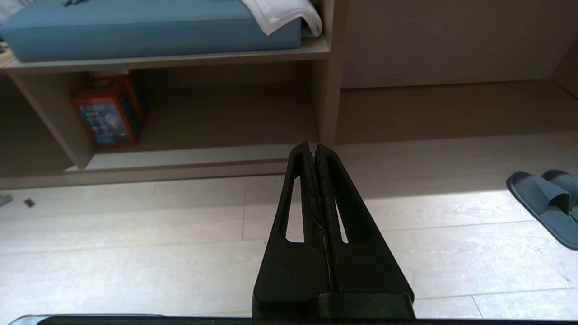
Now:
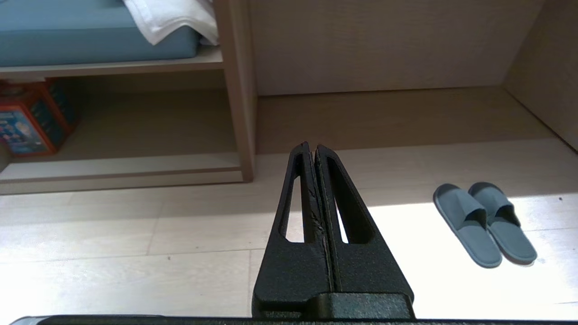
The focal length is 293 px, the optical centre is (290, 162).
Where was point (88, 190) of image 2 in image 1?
[169, 180]
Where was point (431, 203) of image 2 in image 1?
[507, 190]
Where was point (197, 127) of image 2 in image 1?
[268, 119]
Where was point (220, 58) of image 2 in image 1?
[327, 49]
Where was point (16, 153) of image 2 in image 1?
[100, 144]
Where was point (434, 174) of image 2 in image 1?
[502, 163]
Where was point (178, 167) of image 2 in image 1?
[260, 157]
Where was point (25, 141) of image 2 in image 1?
[111, 132]
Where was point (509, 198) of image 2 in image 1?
out of view
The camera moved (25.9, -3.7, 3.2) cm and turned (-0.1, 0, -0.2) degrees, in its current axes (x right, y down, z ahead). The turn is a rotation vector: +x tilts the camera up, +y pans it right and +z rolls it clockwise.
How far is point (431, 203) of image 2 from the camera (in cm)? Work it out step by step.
Match in image 1: (507, 190)
Lens distortion: small
Corrected for the turn = (507, 190) rotated by (0.1, 0, 0.2) degrees = (507, 190)
Shift in x = 507 − 431 = 76 px
Pixels from centre = 507 − 290 = 217 px
Depth = (focal length × move right − pixels from centre × move ahead) / shift = (293 × 25.9 − 217 × 3.2) / 76 = (7588.7 − 694.4) / 76 = 6894.3 / 76 = 90.7 cm
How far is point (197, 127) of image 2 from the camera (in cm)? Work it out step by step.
Match in image 1: (268, 119)
Lens distortion: small
Corrected for the turn = (268, 119) rotated by (0.1, 0, 0.2) degrees = (268, 118)
Shift in x = 268 − 197 = 71 px
Pixels from centre = 268 − 290 = -22 px
Depth = (focal length × move right − pixels from centre × move ahead) / shift = (293 × 25.9 − (-22) × 3.2) / 71 = (7588.7 − (-70.4)) / 71 = 7659.1 / 71 = 107.9 cm
